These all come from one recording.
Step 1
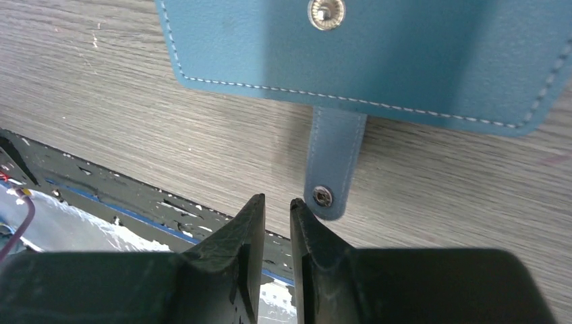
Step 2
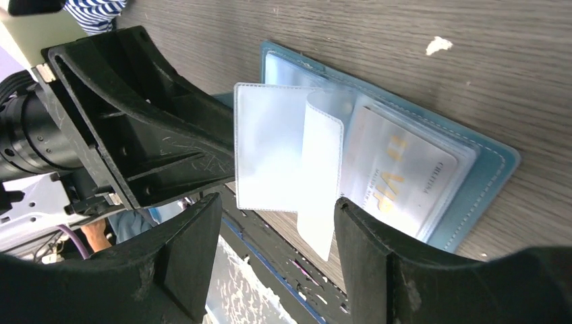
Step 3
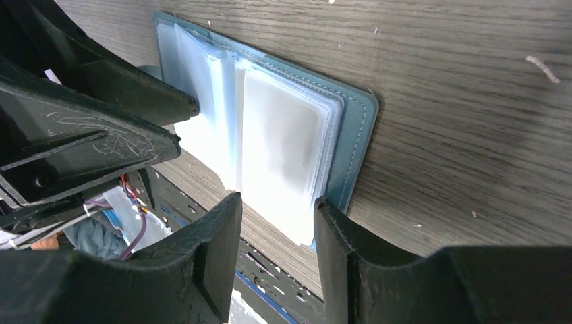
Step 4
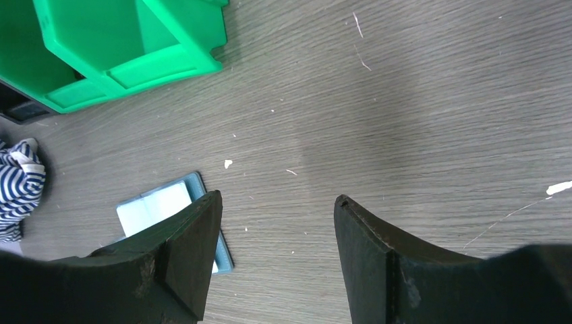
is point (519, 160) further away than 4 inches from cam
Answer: Yes
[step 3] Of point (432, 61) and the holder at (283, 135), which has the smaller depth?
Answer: Point (432, 61), by the look of it.
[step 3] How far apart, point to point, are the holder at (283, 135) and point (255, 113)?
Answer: I get 0.8 inches.
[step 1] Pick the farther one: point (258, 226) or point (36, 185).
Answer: point (36, 185)
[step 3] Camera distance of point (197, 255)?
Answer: Point (197, 255) sits about 2.9 inches away.
